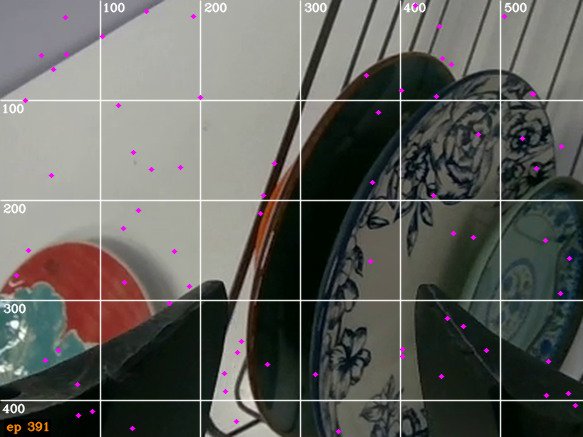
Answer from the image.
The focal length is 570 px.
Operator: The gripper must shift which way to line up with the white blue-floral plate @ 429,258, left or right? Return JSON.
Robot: {"estimate": "right"}
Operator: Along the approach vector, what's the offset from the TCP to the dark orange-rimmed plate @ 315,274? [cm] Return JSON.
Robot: {"estimate_cm": 5.7}
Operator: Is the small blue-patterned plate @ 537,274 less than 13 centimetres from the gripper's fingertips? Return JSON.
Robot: {"estimate": false}
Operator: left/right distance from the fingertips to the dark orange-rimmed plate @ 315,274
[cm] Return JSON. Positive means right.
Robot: {"right_cm": -0.5}
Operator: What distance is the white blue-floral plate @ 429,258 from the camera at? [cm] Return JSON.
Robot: {"estimate_cm": 28.6}
